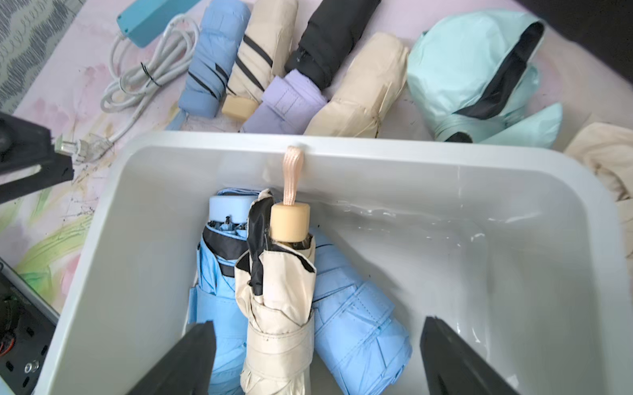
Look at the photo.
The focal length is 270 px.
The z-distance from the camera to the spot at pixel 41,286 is 36.9 cm.
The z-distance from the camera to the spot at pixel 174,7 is 41.2 cm.
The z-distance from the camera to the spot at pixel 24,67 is 49.7 cm.
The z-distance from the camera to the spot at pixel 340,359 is 22.6 cm.
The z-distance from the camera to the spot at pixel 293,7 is 32.4 cm.
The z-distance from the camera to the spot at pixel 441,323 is 9.1 cm.
